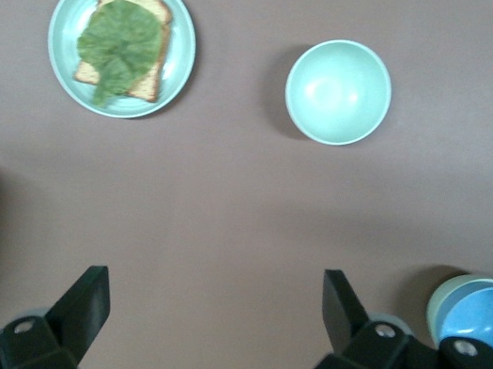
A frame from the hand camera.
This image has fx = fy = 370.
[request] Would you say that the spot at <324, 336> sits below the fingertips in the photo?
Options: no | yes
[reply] yes
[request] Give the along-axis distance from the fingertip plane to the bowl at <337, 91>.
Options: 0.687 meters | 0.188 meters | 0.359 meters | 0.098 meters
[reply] 0.359 meters
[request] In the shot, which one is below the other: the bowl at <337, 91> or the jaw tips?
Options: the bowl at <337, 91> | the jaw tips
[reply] the jaw tips
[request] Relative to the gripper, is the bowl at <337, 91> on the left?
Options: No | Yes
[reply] No
